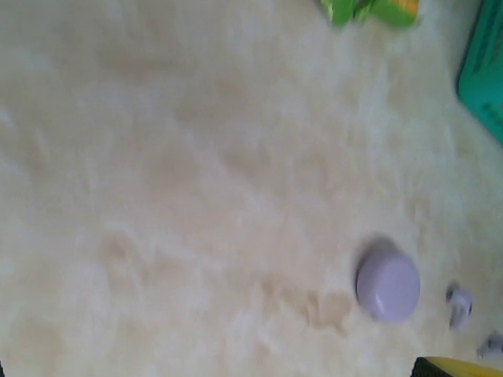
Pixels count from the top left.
To close the horizontal gap between the green toy seen at (391, 0) and the gripper by moving only the gripper, should it be shifted right or left? right
Which side of the basket seen at (502, 76) would you tap to send it away from the middle of the picture, left or right? left
